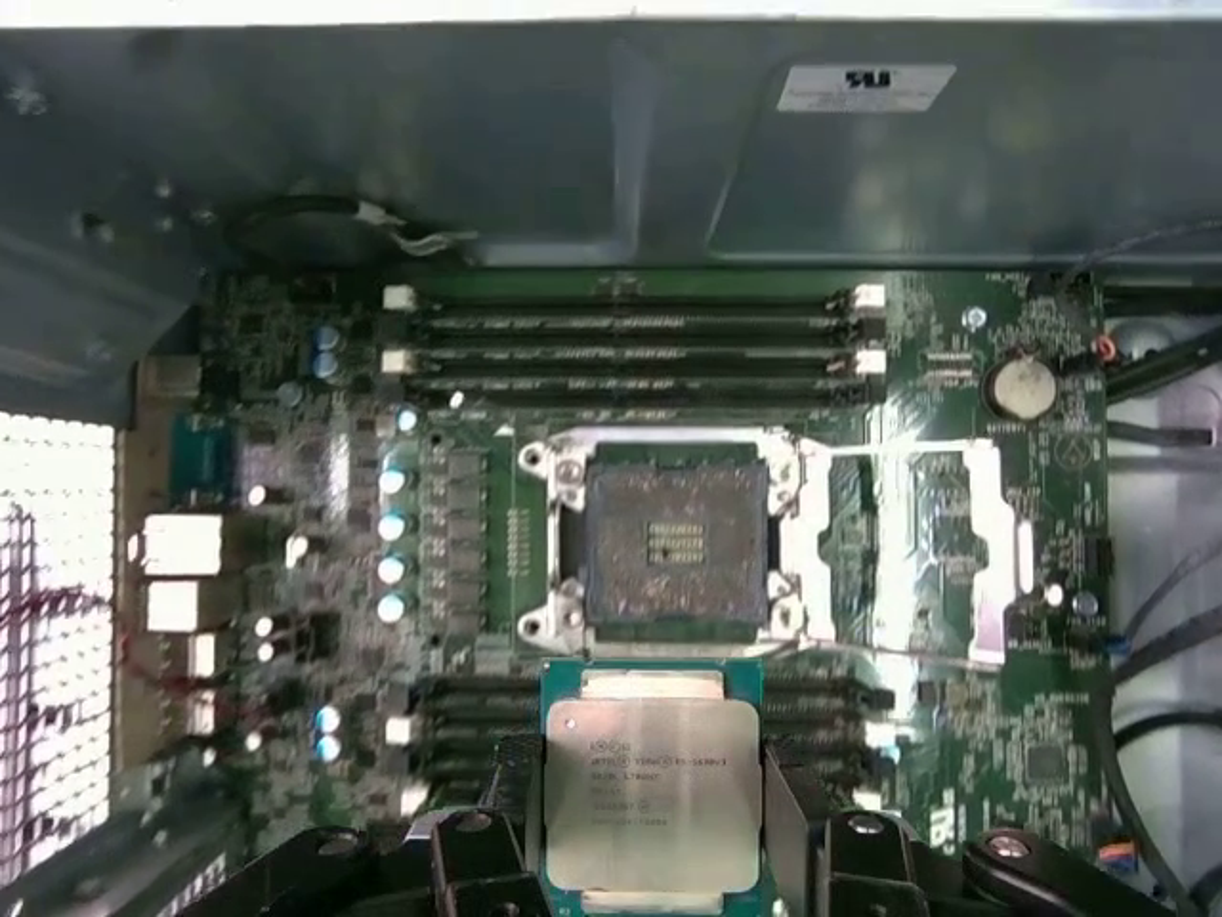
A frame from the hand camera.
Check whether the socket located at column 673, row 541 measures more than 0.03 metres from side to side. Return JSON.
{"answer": true}

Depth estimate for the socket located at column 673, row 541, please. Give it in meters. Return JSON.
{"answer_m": 0.247}

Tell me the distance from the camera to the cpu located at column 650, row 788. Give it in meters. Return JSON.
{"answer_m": 0.149}

